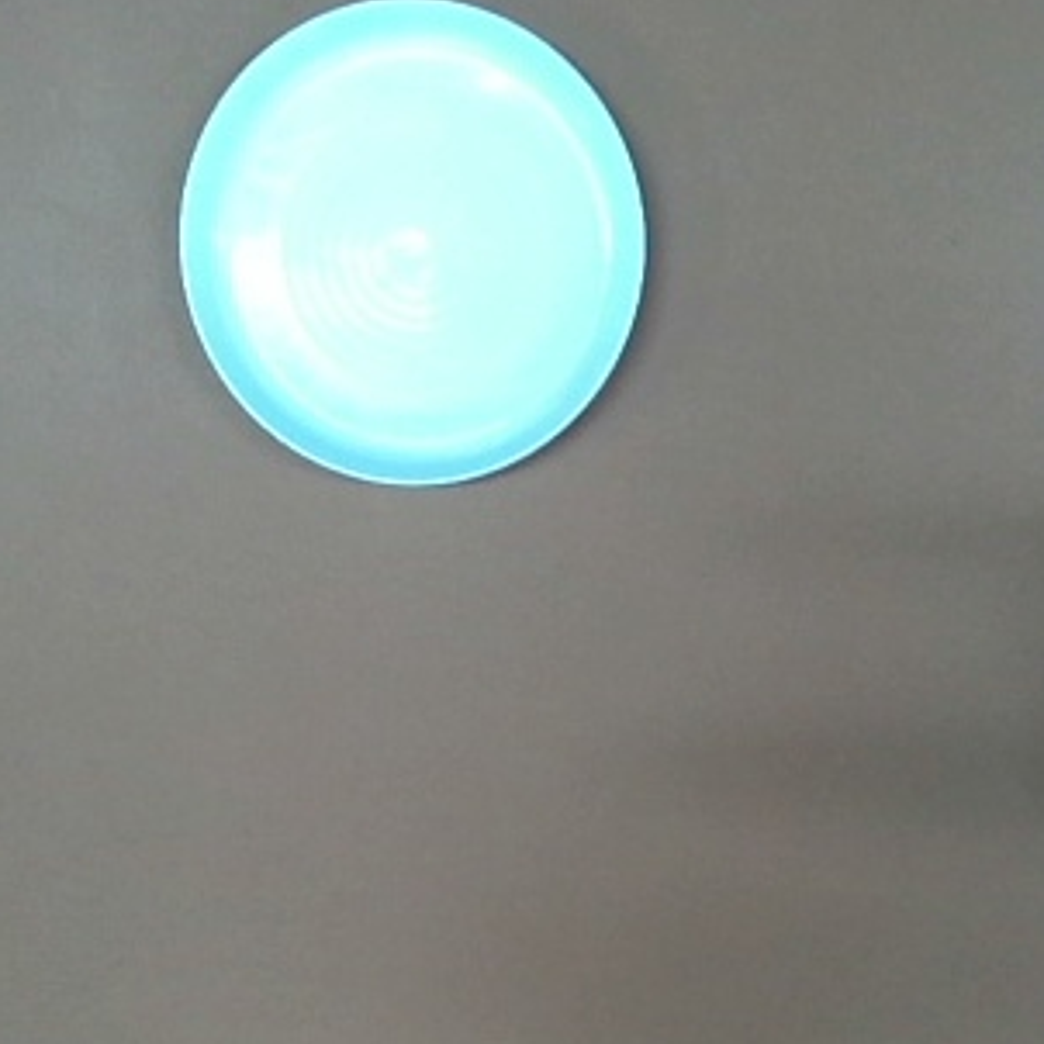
need width of the empty light blue plate at (416, 247)
A rough figure will do. Don't use digits.
One hundred eighty-seven millimetres.

